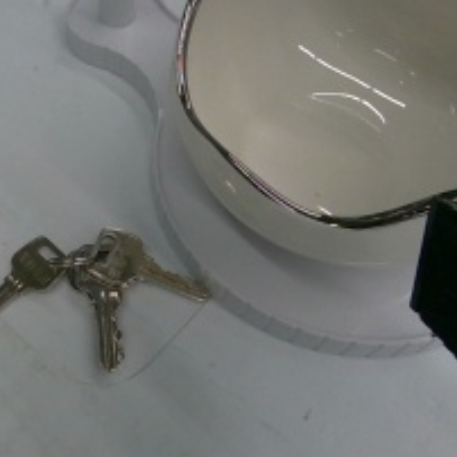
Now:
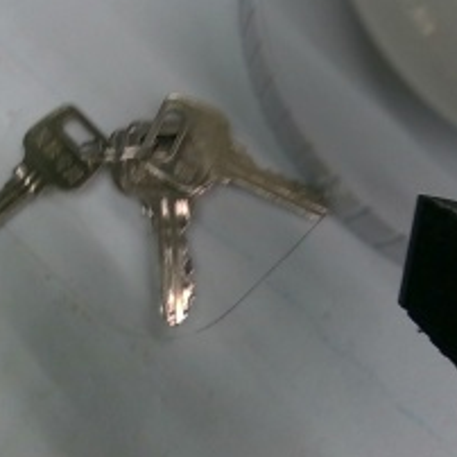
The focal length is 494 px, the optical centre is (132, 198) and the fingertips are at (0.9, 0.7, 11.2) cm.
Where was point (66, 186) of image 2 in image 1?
[40, 287]
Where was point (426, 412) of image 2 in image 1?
[281, 426]
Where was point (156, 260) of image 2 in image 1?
[97, 331]
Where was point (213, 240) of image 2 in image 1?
[136, 319]
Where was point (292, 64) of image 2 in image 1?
[179, 206]
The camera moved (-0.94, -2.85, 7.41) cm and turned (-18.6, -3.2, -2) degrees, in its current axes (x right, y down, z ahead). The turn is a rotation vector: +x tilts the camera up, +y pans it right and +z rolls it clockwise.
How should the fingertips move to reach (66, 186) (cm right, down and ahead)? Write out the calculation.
In image 1: (40, 287)
Lens distortion: small
Corrected for the turn = (40, 287) rotated by (18.6, 3.2, 2) degrees = (69, 122)
Parallax in y = 122 - 186 = -64 px
Pixels from centre = 122 - 198 = -76 px
Depth = (focal length * move down - pixels from centre * move ahead) / parallax = (494 * (-2.85) - (-76) * 7.41) / (-64) = (-1407.9 - (-563.16)) / (-64) = -844.74 / (-64) = 13.2 cm
Right of the camera = (x - centre x) * depth / focal length = (66 - 132) * 13.2 / 494 = -1.8 cm
Down from the camera = (y - centre y) * depth / focal length = (186 - 198) * 13.2 / 494 = -0.3 cm
Offset = (right, down, depth) - fingertips = (-1.8, -0.3, 13.2) - (0.9, 0.7, 11.2) = (-2.7, -1.0, 2.0) cm
Between the fingers? no
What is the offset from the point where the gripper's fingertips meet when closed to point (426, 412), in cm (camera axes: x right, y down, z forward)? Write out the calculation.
In image 1: (281, 426)
Lens distortion: small
Corrected for the turn = (281, 426) rotated by (18.6, 3.2, 2) degrees = (292, 259)
Parallax in y = 259 - 412 = -153 px
Pixels from centre = 259 - 198 = 61 px
Depth = (focal length * move down - pixels from centre * move ahead) / parallax = (494 * (-2.85) - 61 * 7.41) / (-153) = (-1407.9 - 452.01) / (-153) = -1859.91 / (-153) = 12.2 cm
Right of the camera = (x - centre x) * depth / focal length = (426 - 132) * 12.2 / 494 = 7.3 cm
Down from the camera = (y - centre y) * depth / focal length = (412 - 198) * 12.2 / 494 = 5.3 cm
Offset = (right, down, depth) - fingertips = (7.3, 5.3, 12.2) - (0.9, 0.7, 11.2) = (6.4, 4.6, 1.0) cm
Between the fingers? no
